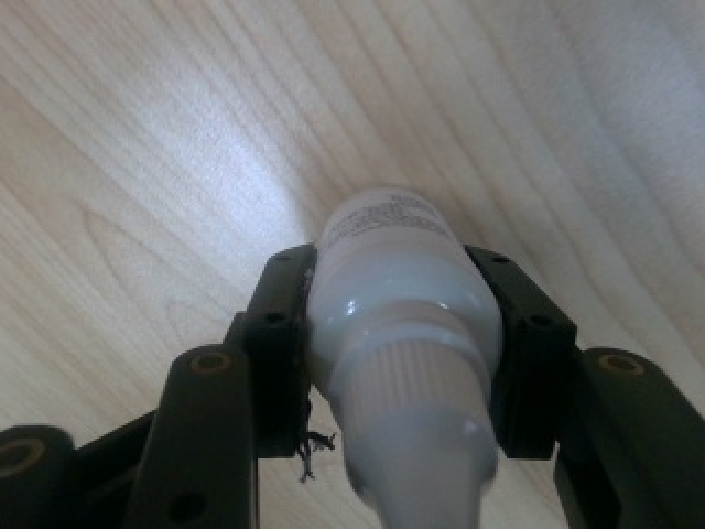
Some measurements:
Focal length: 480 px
[request] Estimate the camera's range to the small white bottle near x=399, y=287.
1. 11.4 cm
2. 7.3 cm
[reply] 2
[request] Distance between the small white bottle near x=399, y=287 and the spot at x=214, y=93 please
1. 29.4 cm
2. 6.7 cm
3. 3.2 cm
4. 14.0 cm
[reply] 2
[request] Estimate the camera's range to the spot at x=183, y=153.
1. 17.8 cm
2. 11.3 cm
[reply] 2
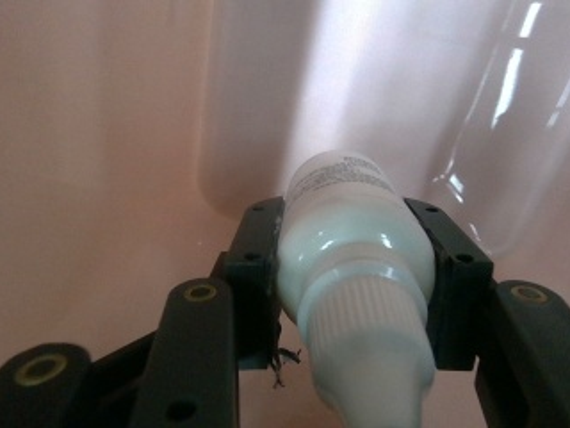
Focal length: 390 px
[request] Estimate the camera's range to the small white bottle near x=353, y=241.
1. 4.0 cm
2. 14.0 cm
3. 2.2 cm
4. 7.5 cm
[reply] 4
[request] Distance between the spot at x=205, y=411 and the spot at x=260, y=273 please
1. 8.2 cm
2. 2.0 cm
3. 5.1 cm
4. 3.2 cm
[reply] 4
[request] Estimate the camera's range to the spot at x=223, y=286.
1. 7.4 cm
2. 21.6 cm
3. 12.7 cm
4. 4.4 cm
[reply] 1
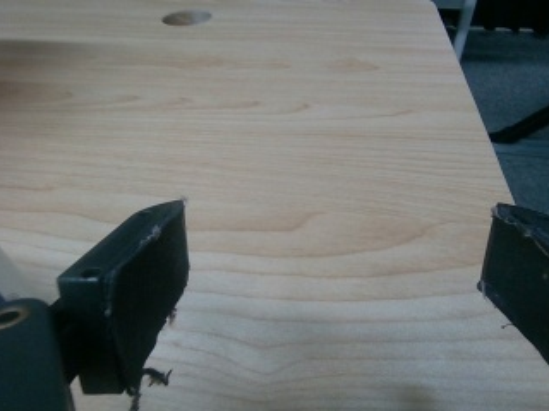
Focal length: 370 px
[request] Estimate the camera's range to the spot at x=6, y=136.
1. 23.5 cm
2. 39.9 cm
3. 67.6 cm
4. 114.6 cm
[reply] 1
[request] Distance between the spot at x=338, y=53 and the spot at x=160, y=350 please
1. 26.2 cm
2. 42.9 cm
[reply] 1
[request] Estimate the camera's range to the spot at x=265, y=95.
1. 42.8 cm
2. 25.7 cm
[reply] 2
